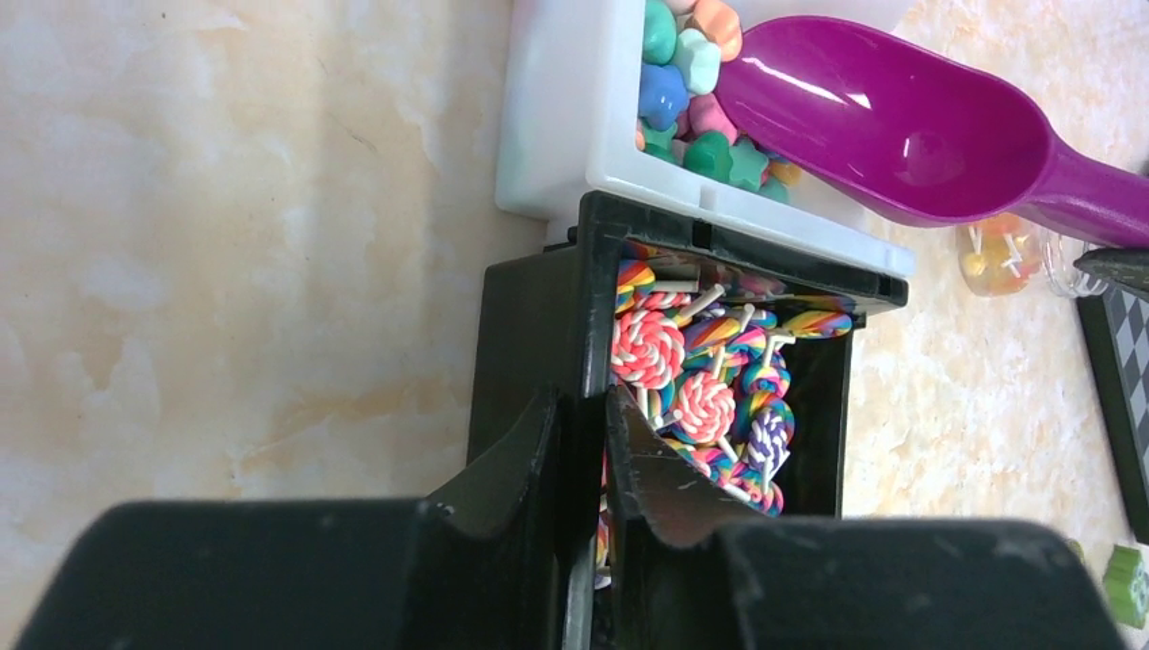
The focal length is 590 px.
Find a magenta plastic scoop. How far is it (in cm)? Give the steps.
Location: (907, 127)
Edges: (909, 223), (971, 67)
Span in the image = sqrt((971 - 909)**2 + (223 - 67)**2) = 168 px
Actual span ~ 6.2 cm
Distance from the camera = focal length * actual span / span in the image = 590 * 6.2 / 168 = 21.8 cm
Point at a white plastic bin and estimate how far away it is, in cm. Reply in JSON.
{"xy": [568, 155], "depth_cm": 14.7}
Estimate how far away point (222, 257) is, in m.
0.159
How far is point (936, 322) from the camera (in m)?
0.380
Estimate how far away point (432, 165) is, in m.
0.192
